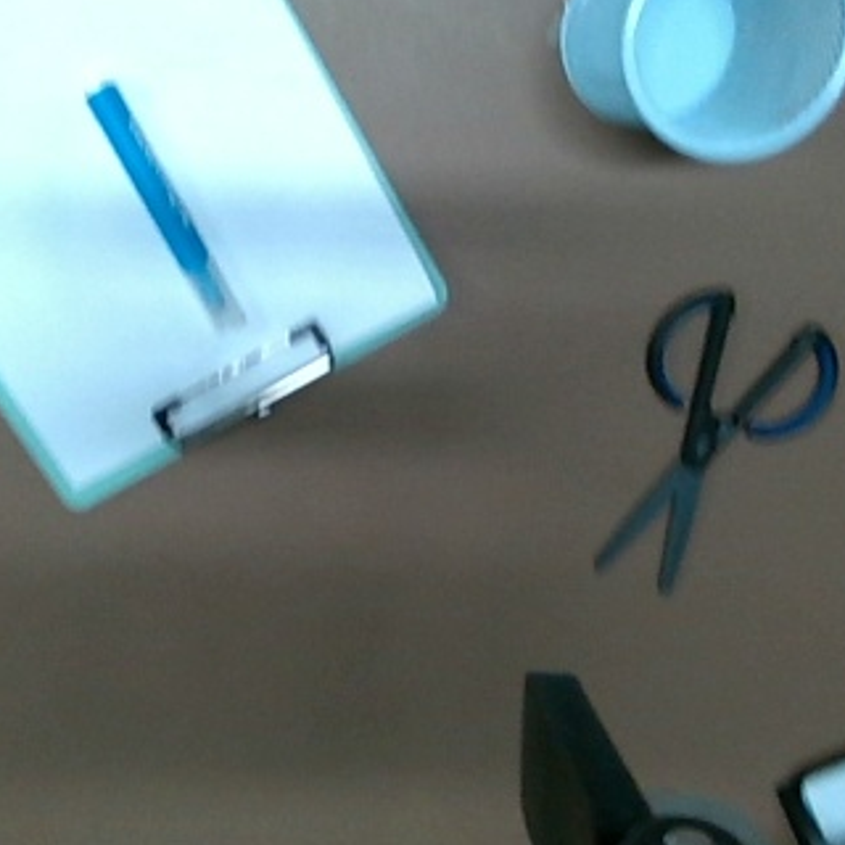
Give the fingertip-relative position of the blue marker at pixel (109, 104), gripper frame. Round it.
=> Move 7 cm left, 12 cm up and 32 cm forward.
is the scissors left of the jaws
(yes/no)
=> no
If the end effector travels 80 cm straight along where it's pointed, does it stop short of the scissors? (yes/no)
=> no
